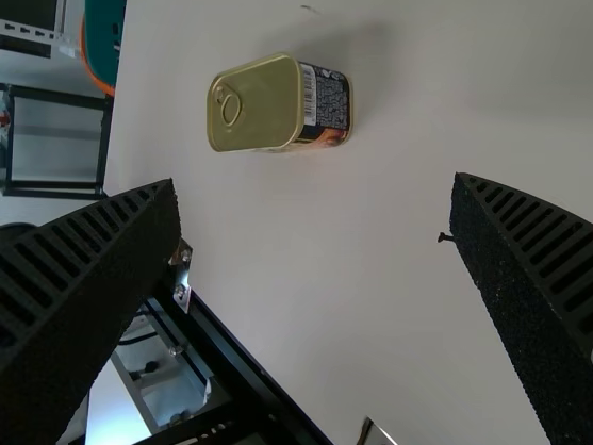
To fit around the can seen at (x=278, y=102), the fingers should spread fifty-nine millimetres.
